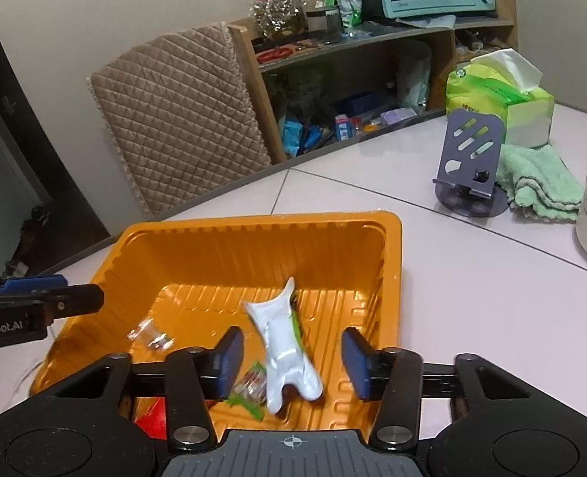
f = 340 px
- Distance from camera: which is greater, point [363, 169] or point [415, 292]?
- point [363, 169]
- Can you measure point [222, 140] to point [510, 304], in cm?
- 91.5 cm
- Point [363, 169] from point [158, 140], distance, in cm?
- 73.7 cm
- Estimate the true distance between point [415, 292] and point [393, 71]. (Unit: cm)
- 117.8 cm
